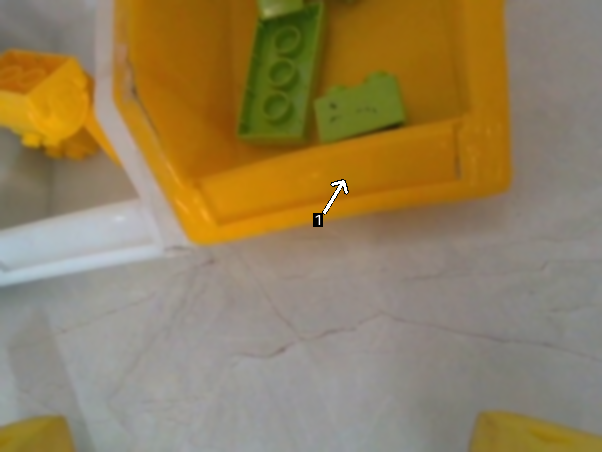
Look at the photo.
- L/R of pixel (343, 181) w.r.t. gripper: right
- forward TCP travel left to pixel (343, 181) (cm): 9.8
